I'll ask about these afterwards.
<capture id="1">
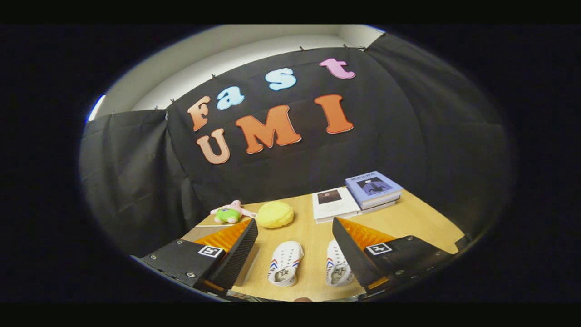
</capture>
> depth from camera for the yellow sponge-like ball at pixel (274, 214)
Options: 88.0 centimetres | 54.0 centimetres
54.0 centimetres
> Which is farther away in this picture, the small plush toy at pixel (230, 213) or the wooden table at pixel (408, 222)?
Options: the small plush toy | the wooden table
the small plush toy
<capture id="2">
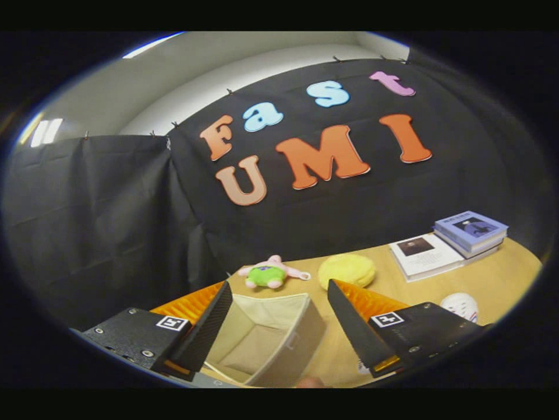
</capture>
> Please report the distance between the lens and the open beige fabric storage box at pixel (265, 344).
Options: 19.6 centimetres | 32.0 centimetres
32.0 centimetres
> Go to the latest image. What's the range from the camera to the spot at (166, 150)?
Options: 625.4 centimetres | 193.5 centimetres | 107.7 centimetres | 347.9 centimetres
107.7 centimetres
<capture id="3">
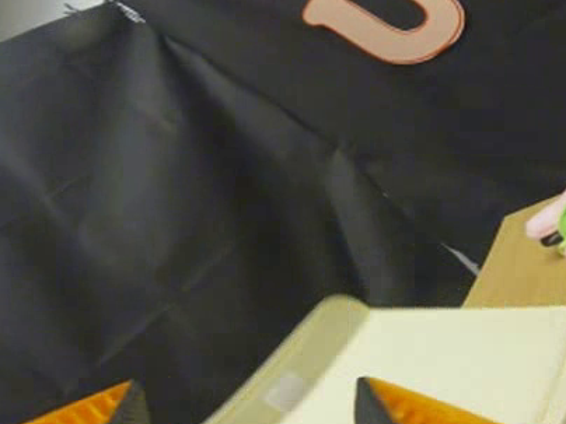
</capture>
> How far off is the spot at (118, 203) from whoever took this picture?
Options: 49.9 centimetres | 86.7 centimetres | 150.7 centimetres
86.7 centimetres
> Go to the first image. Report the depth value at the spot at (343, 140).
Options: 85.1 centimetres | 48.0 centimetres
85.1 centimetres
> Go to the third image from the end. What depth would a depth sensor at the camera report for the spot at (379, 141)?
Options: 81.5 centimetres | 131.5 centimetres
81.5 centimetres
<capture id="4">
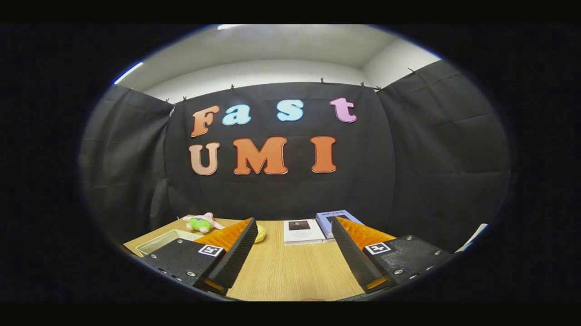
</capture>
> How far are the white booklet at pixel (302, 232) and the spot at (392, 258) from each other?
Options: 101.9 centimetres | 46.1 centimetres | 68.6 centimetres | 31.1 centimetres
68.6 centimetres
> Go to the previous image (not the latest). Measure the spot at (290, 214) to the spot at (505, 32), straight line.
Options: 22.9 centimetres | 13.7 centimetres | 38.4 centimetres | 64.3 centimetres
64.3 centimetres
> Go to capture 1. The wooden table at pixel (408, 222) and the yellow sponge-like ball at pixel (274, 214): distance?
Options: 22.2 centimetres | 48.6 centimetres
48.6 centimetres
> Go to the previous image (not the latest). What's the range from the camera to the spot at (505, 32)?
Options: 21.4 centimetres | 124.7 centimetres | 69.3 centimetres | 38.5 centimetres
69.3 centimetres
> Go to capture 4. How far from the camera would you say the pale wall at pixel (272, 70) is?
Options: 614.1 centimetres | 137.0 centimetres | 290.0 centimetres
137.0 centimetres
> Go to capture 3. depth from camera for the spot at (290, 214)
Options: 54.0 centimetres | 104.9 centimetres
104.9 centimetres
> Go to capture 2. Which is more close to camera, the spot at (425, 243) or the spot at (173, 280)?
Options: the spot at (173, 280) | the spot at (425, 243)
the spot at (425, 243)
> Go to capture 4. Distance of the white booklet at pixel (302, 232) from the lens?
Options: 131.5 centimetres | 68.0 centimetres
68.0 centimetres
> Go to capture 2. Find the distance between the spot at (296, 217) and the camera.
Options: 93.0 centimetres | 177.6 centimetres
93.0 centimetres
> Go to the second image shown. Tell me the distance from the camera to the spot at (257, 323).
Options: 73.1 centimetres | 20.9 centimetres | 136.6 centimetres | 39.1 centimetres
39.1 centimetres
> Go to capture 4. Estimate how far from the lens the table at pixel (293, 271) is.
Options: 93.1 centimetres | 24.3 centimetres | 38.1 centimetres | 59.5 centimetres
38.1 centimetres
